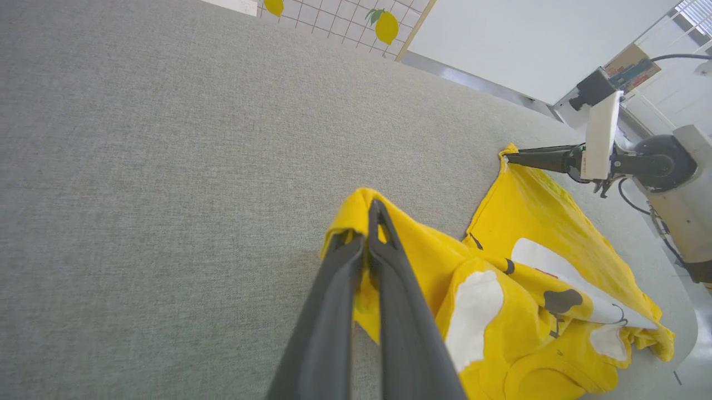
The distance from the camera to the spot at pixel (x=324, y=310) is sixty-one millimetres.
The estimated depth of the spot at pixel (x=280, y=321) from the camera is one hundred fifty-eight millimetres.
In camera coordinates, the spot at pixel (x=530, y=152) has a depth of three hundred thirty-seven millimetres.
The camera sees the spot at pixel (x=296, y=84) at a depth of two hundred sixty-three millimetres.
